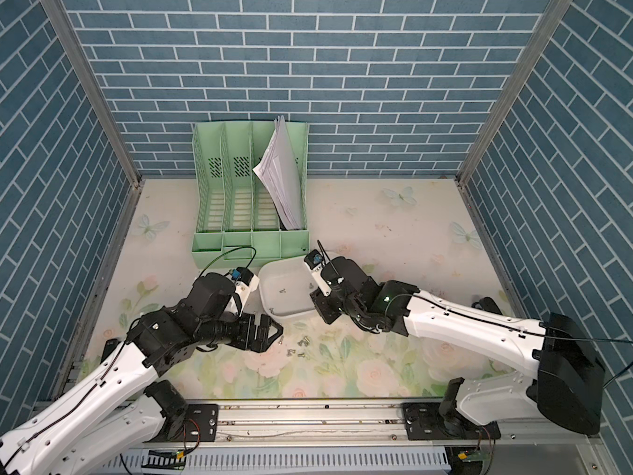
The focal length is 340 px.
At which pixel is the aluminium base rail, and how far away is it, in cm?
(274, 424), 76.4 cm
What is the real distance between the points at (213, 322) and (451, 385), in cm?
49.1
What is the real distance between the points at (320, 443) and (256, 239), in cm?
50.5
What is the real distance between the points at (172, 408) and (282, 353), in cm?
28.8
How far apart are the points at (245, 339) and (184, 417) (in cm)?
21.5
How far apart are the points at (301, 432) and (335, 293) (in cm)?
34.5
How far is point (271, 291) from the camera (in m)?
0.95
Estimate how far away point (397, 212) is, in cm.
114.5
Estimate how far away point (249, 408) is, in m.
0.78
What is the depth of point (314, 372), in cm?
82.2
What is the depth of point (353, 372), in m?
0.82
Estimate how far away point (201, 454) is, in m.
0.72
